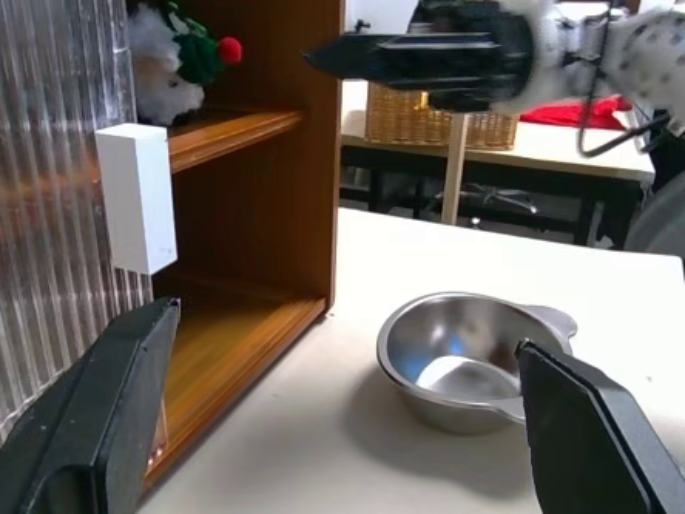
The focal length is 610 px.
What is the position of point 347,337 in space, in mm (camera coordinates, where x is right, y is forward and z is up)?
(4, 469, -62)

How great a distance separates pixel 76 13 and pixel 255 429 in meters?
0.251

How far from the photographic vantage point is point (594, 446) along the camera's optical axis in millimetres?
82

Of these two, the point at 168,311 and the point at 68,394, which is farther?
the point at 168,311

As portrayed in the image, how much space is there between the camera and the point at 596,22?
361 millimetres

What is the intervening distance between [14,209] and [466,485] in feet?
0.873

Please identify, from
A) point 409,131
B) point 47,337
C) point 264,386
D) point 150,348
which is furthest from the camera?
point 409,131

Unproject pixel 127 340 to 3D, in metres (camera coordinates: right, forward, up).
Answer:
(-0.030, 0.083, -0.012)

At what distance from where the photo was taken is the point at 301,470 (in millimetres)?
338

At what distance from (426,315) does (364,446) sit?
0.370 ft

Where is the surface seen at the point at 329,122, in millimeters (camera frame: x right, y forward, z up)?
(-9, 408, 89)

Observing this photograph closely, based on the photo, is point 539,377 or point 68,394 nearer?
point 68,394

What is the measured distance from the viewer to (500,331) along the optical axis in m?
0.429

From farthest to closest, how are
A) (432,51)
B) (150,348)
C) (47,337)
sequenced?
(432,51), (47,337), (150,348)

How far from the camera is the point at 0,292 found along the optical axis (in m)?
0.194

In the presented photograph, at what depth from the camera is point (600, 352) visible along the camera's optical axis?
1.515ft

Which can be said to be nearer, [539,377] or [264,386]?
[539,377]

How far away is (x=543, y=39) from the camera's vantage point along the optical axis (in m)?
0.343

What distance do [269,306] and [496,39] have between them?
9.70 inches

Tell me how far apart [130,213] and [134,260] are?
0.061ft

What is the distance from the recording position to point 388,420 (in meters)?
0.382

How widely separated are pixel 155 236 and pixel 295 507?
0.169 m

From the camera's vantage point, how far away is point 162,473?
31.0 centimetres
